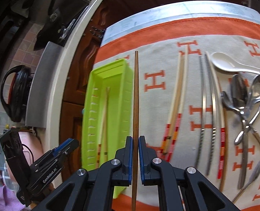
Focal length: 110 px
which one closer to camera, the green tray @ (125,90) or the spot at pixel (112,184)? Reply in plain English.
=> Looking at the green tray @ (125,90) and the spot at pixel (112,184), the camera sits closer to the spot at pixel (112,184).
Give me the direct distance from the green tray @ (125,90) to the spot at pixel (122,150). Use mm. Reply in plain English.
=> Going straight from the green tray @ (125,90) to the spot at pixel (122,150) covers 145 mm.
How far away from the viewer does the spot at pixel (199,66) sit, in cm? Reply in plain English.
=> Along the camera's viewing axis, the spot at pixel (199,66) is 17.3 cm out.
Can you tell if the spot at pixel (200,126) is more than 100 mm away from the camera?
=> Yes.
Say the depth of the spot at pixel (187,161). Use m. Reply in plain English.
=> From the lens, the spot at pixel (187,161) is about 0.154 m away.
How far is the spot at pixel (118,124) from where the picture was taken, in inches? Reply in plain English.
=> The depth of the spot at pixel (118,124) is 7.6 in.
